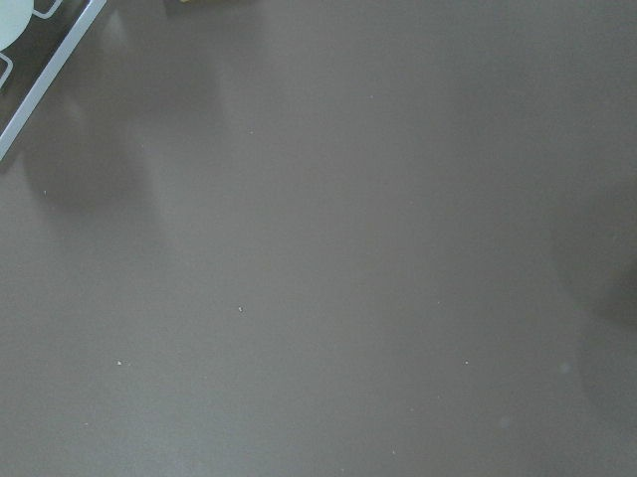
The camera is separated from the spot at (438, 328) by 37 cm.
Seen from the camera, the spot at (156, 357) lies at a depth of 38 cm.
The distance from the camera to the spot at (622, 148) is 36 cm.
